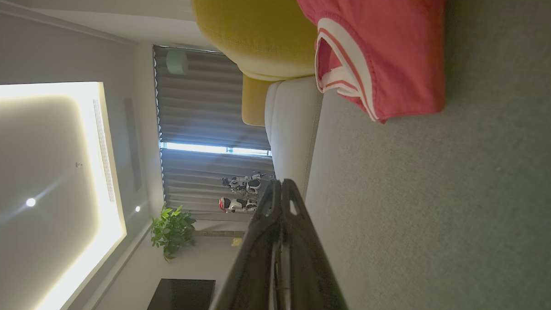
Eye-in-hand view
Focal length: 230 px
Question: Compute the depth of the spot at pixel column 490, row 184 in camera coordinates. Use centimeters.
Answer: 11.4 cm.

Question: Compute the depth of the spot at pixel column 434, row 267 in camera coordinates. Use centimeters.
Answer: 14.2 cm.

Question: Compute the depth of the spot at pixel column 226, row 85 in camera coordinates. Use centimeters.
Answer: 373.1 cm.

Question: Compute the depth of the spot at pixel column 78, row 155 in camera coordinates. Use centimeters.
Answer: 262.2 cm.

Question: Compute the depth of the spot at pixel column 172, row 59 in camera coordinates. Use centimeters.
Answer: 301.1 cm.

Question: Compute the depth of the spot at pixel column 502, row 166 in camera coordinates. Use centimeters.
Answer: 10.9 cm.

